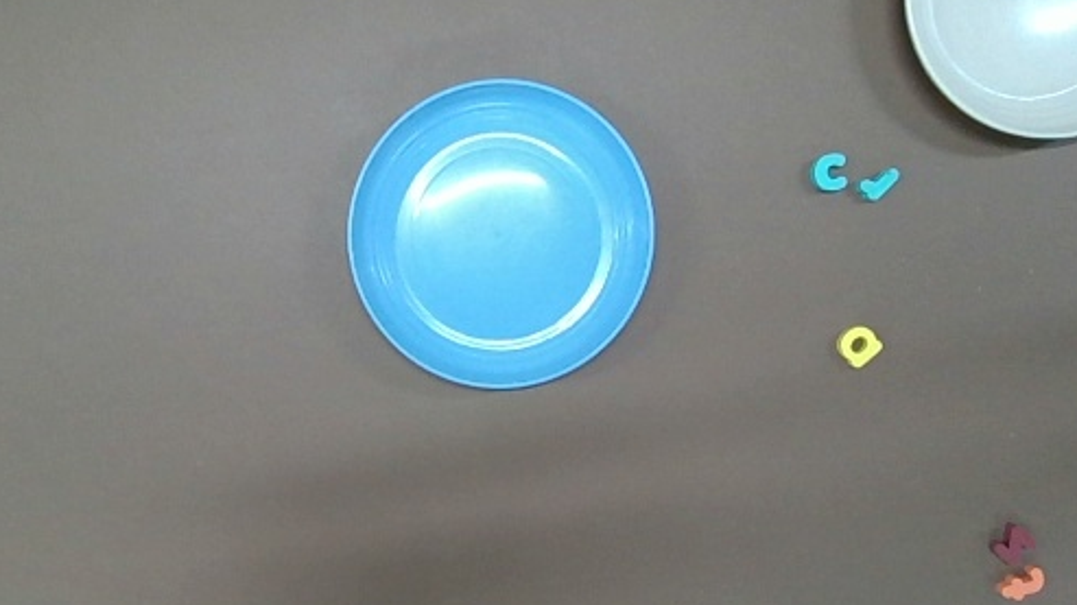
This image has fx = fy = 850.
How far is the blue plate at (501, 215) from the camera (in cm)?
54.9
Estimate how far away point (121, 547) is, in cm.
59.7
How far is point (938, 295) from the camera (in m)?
0.576
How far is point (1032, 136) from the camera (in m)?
0.546
